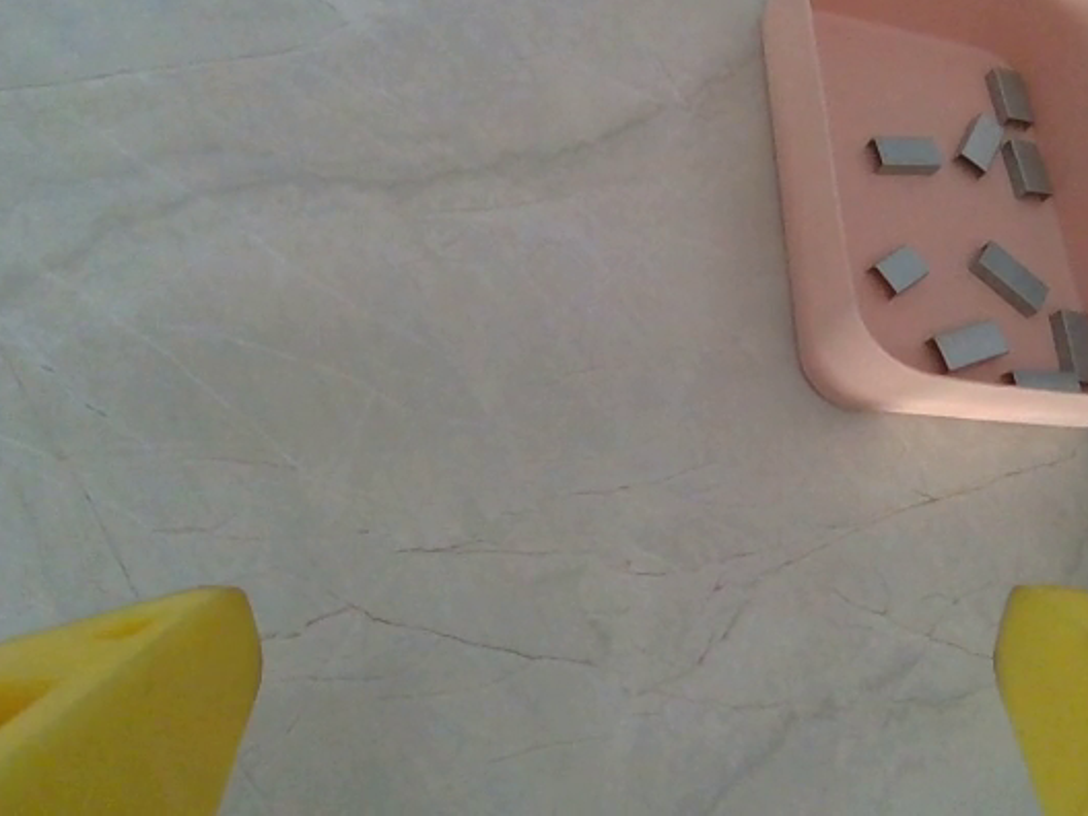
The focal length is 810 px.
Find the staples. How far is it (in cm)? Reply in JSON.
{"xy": [1010, 279], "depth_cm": 27.8}
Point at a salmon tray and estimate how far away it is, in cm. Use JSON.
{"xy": [800, 200], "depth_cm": 25.0}
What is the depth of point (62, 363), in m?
0.191
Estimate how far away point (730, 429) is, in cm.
23.3
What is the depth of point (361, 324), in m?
0.216
